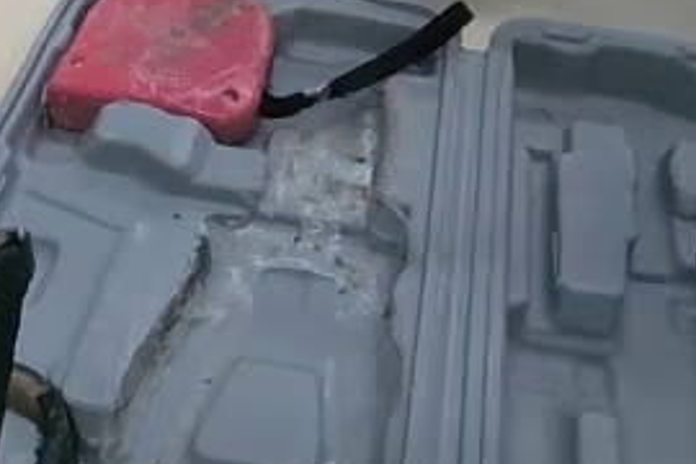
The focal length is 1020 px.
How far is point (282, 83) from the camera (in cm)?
31.2
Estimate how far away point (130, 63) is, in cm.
29.2
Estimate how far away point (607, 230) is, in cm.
25.7
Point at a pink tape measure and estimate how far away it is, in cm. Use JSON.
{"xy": [150, 50], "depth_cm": 29.6}
